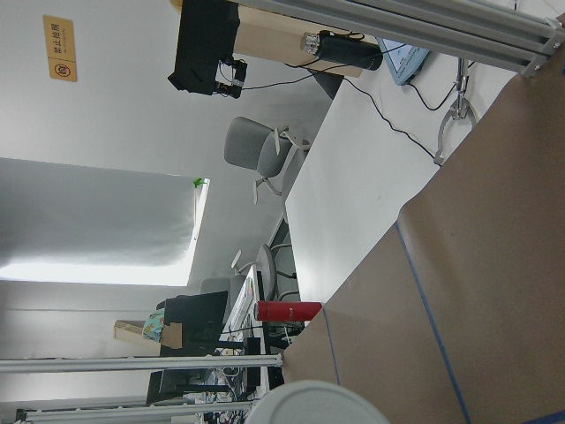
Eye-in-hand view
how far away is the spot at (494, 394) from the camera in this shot 0.57 m
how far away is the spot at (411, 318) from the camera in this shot 0.76 m
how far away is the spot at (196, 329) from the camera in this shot 2.17 m
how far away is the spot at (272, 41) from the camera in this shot 1.13 m
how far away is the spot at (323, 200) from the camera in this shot 1.44 m
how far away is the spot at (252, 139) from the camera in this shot 2.68 m
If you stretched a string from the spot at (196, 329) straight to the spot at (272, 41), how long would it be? 1.58 m
